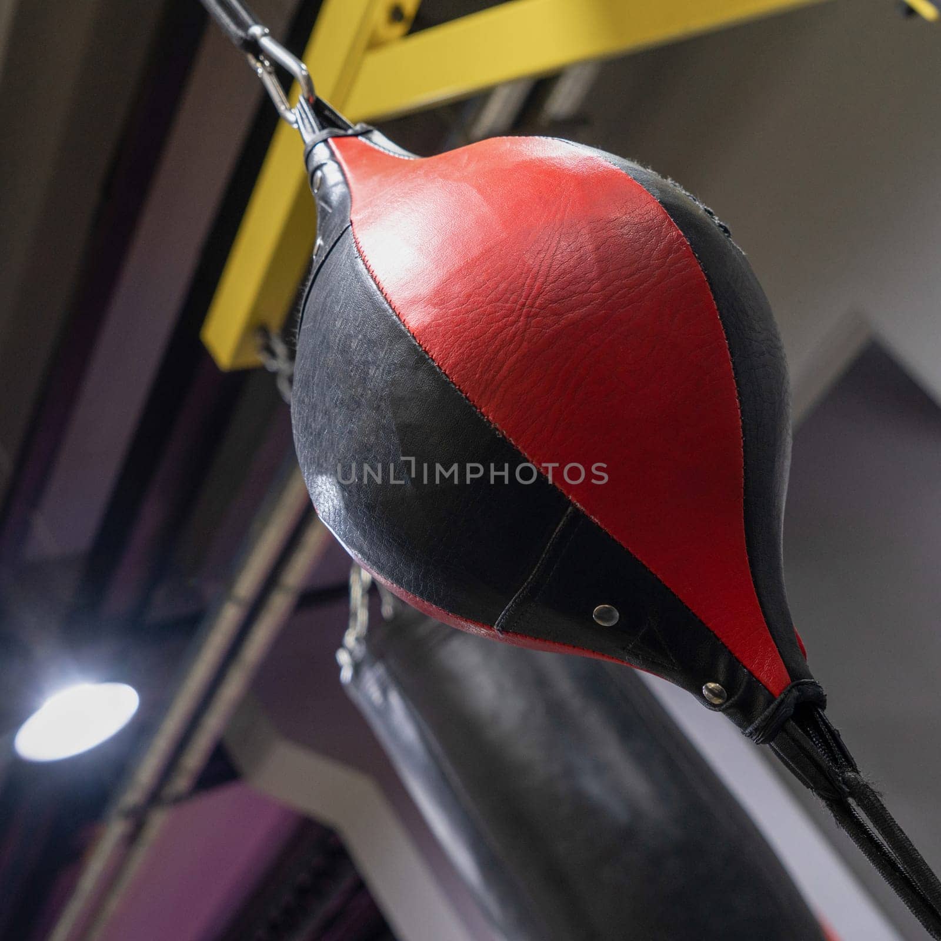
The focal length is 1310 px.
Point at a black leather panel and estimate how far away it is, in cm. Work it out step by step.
Location: (753, 393)
Edge pixels: (670, 182), (809, 675)
Size in the image = √((809 - 670)² + (675 - 182)²) = 512 px
Real size ≈ 19.1 cm
Distance = focal length × real size / size in the image = 1310 × 19.1 / 512 = 48.9 cm
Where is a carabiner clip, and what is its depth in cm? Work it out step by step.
Location: (275, 86)
Edge pixels: (254, 26), (313, 136)
Size in the image = √((313 - 254)² + (136 - 26)²) = 125 px
Real size ≈ 5.8 cm
Distance = focal length × real size / size in the image = 1310 × 5.8 / 125 = 60.8 cm
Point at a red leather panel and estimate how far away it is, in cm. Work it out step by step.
Location: (577, 348)
Edge pixels: (355, 137), (788, 680)
Size in the image = √((788 - 355)² + (680 - 137)²) = 695 px
Real size ≈ 25.1 cm
Distance = focal length × real size / size in the image = 1310 × 25.1 / 695 = 47.3 cm
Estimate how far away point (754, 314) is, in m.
0.488
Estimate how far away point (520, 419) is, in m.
0.467
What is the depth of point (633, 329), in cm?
46.5
